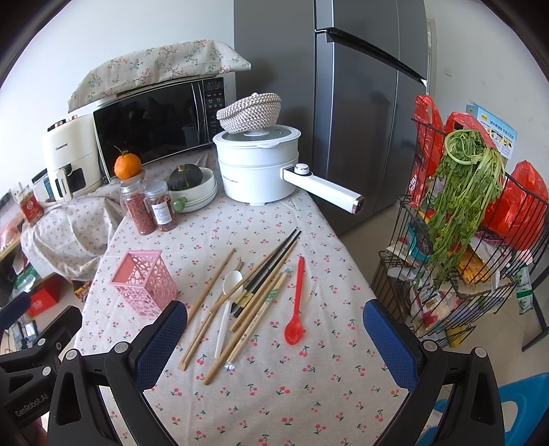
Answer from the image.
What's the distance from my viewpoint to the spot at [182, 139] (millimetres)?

598 millimetres

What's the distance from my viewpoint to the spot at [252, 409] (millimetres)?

207 millimetres

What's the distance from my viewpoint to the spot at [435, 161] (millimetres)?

289 millimetres

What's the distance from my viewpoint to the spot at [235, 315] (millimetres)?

319 millimetres

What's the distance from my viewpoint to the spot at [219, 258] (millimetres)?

424 millimetres

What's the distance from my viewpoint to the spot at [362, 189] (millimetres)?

803 millimetres

